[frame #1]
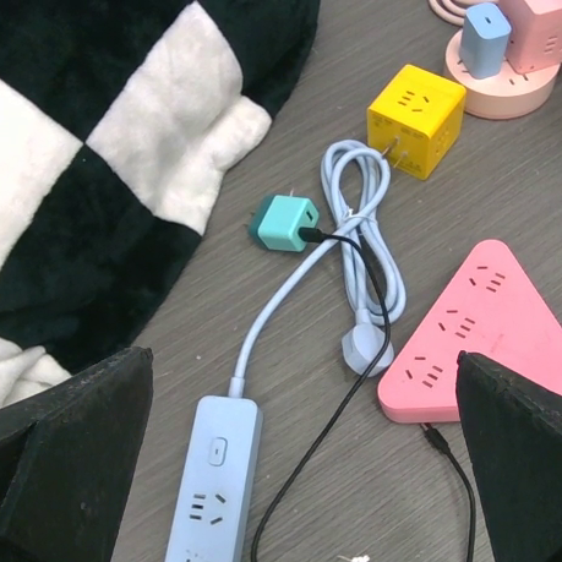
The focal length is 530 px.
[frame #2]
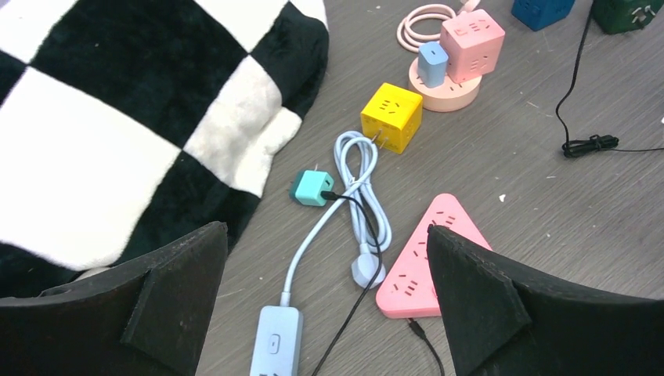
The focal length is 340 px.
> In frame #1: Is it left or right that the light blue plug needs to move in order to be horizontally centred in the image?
left
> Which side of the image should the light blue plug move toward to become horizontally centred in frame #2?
left
